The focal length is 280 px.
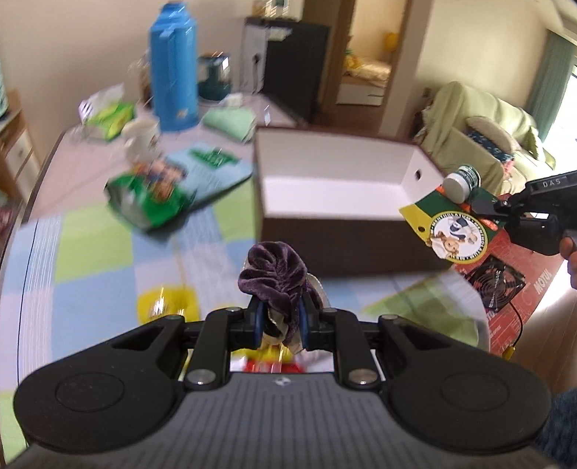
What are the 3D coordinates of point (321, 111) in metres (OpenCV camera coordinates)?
(0.370, -1.363, 2.834)

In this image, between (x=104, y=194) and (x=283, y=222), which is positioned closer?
(x=283, y=222)

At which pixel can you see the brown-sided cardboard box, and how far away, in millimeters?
(347,238), 327 millimeters

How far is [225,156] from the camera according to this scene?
0.56 m

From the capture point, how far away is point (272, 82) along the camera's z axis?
1.04 meters

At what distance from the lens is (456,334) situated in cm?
33.5

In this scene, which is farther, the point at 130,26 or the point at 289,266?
the point at 130,26

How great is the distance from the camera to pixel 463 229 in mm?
233

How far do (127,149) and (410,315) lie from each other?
1.918 feet

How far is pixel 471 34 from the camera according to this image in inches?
57.05

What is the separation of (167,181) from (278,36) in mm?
871

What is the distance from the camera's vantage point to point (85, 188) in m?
0.46

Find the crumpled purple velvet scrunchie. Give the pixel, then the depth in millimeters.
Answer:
(274, 271), 141 millimeters

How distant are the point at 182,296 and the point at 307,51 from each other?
1093 mm

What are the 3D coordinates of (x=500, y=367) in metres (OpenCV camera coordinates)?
(0.059, 0.037, 0.052)

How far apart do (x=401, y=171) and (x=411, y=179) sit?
31 mm

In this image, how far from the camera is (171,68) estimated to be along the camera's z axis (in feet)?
1.65

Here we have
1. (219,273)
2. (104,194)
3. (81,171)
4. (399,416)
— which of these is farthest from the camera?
(81,171)

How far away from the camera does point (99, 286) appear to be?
319mm
